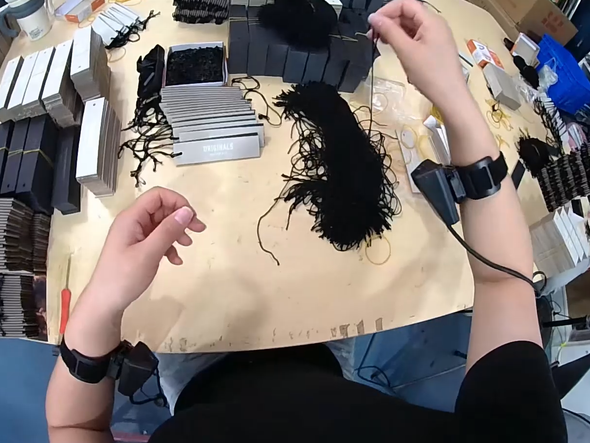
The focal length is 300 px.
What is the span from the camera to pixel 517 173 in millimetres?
571

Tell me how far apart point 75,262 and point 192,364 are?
261 mm

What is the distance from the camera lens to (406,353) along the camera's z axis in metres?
1.181

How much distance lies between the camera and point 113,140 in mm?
367

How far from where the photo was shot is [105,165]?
0.338 m

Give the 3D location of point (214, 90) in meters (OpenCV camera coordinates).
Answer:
(-0.122, -0.203, 0.420)

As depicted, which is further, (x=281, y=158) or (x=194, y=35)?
(x=194, y=35)

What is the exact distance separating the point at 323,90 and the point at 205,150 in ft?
0.782

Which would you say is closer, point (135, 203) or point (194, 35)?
point (135, 203)

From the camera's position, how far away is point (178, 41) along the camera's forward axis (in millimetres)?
477

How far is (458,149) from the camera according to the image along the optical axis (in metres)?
0.256

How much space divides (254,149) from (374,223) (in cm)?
20.8

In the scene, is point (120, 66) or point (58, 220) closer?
point (58, 220)

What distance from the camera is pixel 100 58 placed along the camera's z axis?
355mm

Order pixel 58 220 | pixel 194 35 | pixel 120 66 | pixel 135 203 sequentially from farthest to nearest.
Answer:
1. pixel 194 35
2. pixel 120 66
3. pixel 58 220
4. pixel 135 203

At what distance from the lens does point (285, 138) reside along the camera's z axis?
17.79 inches

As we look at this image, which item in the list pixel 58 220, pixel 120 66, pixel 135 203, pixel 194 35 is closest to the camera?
pixel 135 203

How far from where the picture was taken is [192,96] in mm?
411

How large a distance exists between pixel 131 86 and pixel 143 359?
43.4cm

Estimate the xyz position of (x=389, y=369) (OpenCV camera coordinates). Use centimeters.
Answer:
(42.9, 64.9, 116.3)

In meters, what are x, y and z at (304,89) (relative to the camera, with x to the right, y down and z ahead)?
(0.020, -0.229, 0.488)

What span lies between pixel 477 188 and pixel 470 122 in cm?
6.5

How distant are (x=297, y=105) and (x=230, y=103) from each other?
12.0 cm
